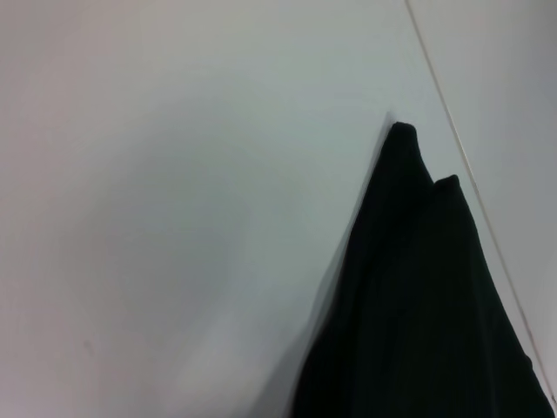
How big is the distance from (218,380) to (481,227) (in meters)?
0.281

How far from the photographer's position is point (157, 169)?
0.155 meters

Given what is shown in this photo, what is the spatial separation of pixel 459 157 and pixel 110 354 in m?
0.289

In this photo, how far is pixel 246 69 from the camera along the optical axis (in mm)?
190

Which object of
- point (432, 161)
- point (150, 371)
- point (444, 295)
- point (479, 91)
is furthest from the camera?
point (479, 91)

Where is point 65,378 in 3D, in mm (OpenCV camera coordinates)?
(-50, 40, 128)

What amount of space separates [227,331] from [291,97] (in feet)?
0.313

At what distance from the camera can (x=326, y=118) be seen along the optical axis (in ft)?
0.757

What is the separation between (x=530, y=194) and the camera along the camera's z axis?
0.511 meters

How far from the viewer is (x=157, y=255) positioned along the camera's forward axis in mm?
152

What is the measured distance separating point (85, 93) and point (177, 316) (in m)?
0.067

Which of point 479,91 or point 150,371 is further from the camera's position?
point 479,91

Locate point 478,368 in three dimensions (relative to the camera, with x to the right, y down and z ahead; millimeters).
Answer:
(108, 83, 282)

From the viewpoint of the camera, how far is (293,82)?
0.698ft

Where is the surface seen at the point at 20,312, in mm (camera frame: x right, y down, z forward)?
(-57, 23, 121)

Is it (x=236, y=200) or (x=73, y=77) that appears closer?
(x=73, y=77)

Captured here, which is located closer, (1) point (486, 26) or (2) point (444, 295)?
(2) point (444, 295)

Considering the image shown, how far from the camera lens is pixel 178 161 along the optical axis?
0.529 feet

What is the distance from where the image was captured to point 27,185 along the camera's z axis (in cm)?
12.4

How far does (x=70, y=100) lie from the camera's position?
13.4cm

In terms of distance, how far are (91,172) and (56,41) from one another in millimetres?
33

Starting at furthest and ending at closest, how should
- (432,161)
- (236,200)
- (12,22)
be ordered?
(432,161) → (236,200) → (12,22)

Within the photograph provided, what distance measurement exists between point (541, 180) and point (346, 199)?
0.398 meters
